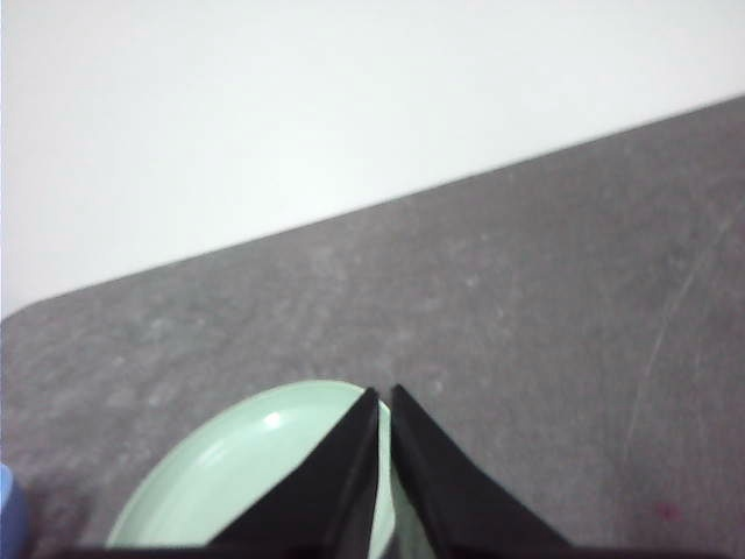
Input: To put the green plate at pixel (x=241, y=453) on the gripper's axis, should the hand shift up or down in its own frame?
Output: In the end effector's frame, pointing straight at the green plate at pixel (x=241, y=453) requires the gripper to move down.
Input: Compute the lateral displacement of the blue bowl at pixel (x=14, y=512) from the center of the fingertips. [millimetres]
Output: Roughly 258 millimetres to the left for the blue bowl at pixel (x=14, y=512).
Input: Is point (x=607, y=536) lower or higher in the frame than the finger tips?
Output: Point (x=607, y=536) is lower in the frame.
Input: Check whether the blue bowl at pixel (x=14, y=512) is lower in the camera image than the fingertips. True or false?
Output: True.
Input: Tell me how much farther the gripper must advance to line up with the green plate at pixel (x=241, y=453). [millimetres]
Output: Approx. 220 millimetres.
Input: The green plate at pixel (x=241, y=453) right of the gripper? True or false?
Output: False.
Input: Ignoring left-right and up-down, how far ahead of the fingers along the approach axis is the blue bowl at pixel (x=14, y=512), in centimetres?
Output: Around 17.8 centimetres forward.
